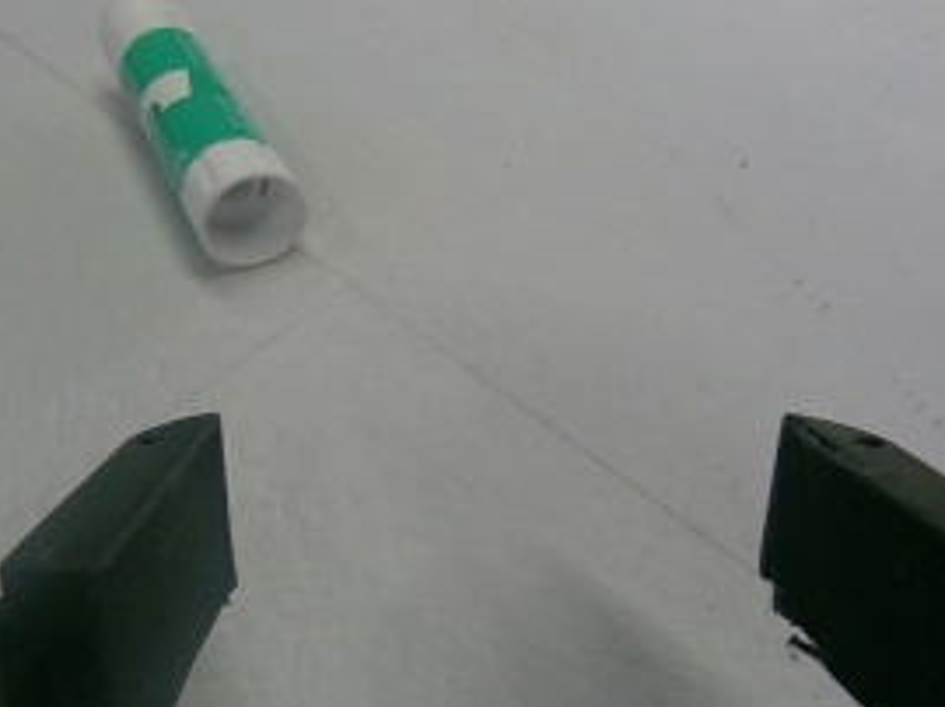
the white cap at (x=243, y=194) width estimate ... 0.9 inches
